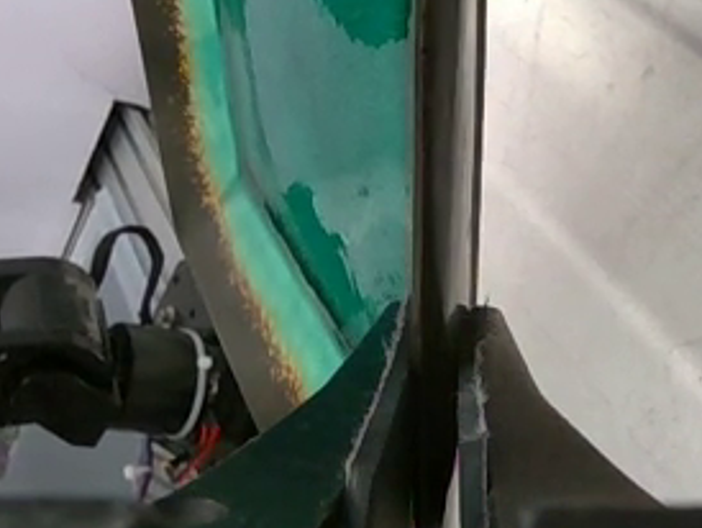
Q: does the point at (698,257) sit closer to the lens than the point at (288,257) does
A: no
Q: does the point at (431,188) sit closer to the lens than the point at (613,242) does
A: yes
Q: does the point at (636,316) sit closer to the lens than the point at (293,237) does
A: no
